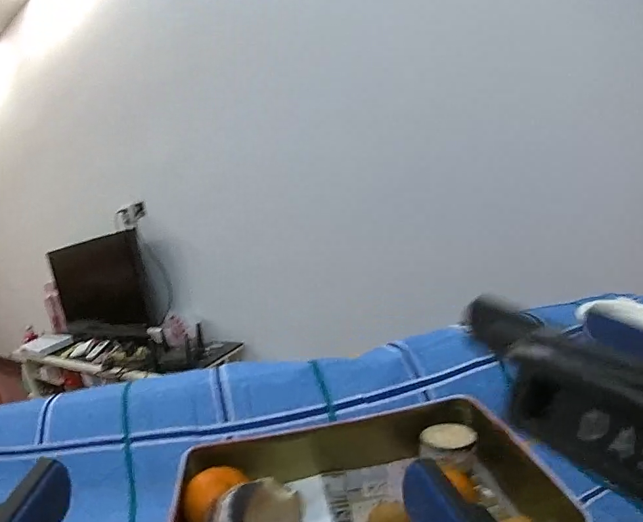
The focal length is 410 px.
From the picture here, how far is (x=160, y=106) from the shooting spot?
60.85 inches

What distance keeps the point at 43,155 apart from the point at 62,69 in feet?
1.834

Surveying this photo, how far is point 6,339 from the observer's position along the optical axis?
2.737 meters

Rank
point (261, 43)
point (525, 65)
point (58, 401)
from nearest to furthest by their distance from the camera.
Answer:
point (58, 401)
point (525, 65)
point (261, 43)

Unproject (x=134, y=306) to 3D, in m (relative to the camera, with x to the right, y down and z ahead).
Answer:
(-0.821, 0.185, 1.629)

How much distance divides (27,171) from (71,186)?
1.915 ft

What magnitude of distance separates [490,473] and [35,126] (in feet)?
8.952

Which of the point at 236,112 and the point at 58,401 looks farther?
the point at 236,112

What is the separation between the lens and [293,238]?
4.650 ft

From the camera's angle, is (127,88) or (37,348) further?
(37,348)

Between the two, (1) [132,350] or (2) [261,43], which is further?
(1) [132,350]

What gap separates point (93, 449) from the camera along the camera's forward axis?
24.3 centimetres

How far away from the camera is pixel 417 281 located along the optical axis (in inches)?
49.71

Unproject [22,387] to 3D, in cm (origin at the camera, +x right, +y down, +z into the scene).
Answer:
(-235.8, 92.4, 242.9)

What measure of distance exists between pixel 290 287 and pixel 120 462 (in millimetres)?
1221

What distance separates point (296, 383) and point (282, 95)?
1.237 m

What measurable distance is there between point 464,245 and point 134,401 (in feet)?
3.582

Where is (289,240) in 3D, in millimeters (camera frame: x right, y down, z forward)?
(-112, -72, 1428)

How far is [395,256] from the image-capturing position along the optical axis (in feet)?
4.203

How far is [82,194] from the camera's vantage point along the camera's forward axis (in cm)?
186.3

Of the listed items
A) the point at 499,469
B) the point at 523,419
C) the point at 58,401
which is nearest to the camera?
the point at 523,419

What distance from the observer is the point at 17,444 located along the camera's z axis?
0.761ft

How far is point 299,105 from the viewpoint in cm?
131.5
